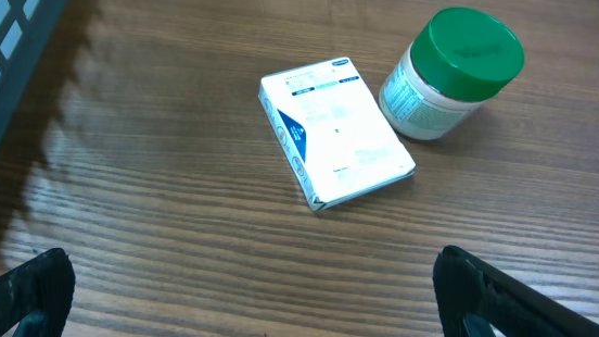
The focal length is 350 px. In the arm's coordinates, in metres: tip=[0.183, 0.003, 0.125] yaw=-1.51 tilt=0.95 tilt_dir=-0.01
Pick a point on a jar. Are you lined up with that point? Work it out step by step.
Jar: at (463, 59)
Spot straight below the gripper: (229, 303)
Offset right in the picture ≈ 0.141 m
Offset up in the picture ≈ 0.141 m
Picture right, in the arm's axes = (cos(yaw), sin(yaw)) = (cos(-1.51), sin(-1.51)) = (0.061, -0.998)
Picture up, in the arm's axes = (-sin(yaw), cos(yaw)) = (0.998, 0.061)
Move = offset right * picture right + offset up * picture up = 0.141 * (0.061, -0.998) + 0.141 * (0.998, 0.061) = (0.149, -0.132) m
New position = tip + move = (0.183, 0.003) + (0.149, -0.132) = (0.332, -0.129) m
Distance to move = sqrt(0.149^2 + (-0.132)^2) = 0.199 m
Lined up (within 0.02 m)? 0.199 >= 0.02, so no
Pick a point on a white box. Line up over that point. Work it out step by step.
White box: at (347, 155)
Spot straight below the gripper: (229, 303)
Offset right in the picture ≈ 0.079 m
Offset up in the picture ≈ 0.096 m
Picture right, in the arm's axes = (cos(yaw), sin(yaw)) = (cos(-1.51), sin(-1.51)) = (0.061, -0.998)
Picture up, in the arm's axes = (-sin(yaw), cos(yaw)) = (0.998, 0.061)
Move = offset right * picture right + offset up * picture up = 0.079 * (0.061, -0.998) + 0.096 * (0.998, 0.061) = (0.101, -0.073) m
New position = tip + move = (0.183, 0.003) + (0.101, -0.073) = (0.284, -0.070) m
Distance to move = sqrt(0.101^2 + (-0.073)^2) = 0.125 m
Lined up to begin with (within 0.02 m)? 0.125 >= 0.02, so no
